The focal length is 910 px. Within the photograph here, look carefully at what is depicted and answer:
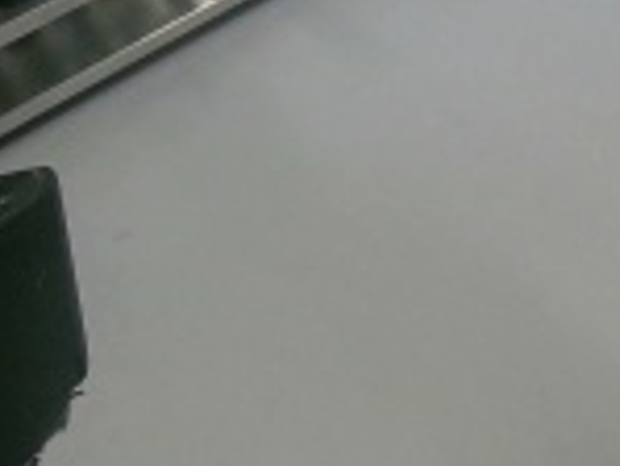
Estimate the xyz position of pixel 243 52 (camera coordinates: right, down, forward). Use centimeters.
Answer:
(-2.4, -6.8, 34.7)

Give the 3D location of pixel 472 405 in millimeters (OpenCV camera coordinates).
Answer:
(40, 42, 220)

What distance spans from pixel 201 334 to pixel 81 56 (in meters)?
0.133

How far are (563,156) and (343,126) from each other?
0.076 metres

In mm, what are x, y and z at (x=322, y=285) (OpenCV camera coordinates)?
(5, 15, 260)

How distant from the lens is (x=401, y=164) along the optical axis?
28.5 cm

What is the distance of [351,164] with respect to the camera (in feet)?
0.954

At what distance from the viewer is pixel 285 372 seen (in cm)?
24.3

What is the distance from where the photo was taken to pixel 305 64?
33.2cm

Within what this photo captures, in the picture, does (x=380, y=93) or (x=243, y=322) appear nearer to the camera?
(x=243, y=322)

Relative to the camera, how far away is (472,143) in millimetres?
282

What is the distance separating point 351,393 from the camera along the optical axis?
23.3 centimetres

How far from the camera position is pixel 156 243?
29.0 centimetres

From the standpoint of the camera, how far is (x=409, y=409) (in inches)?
8.82

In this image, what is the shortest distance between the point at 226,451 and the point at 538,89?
0.151 metres

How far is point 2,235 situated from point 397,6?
0.285 metres

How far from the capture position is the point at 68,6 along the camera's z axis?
12.69 inches

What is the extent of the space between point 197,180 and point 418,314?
0.319 ft

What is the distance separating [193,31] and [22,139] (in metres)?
0.076
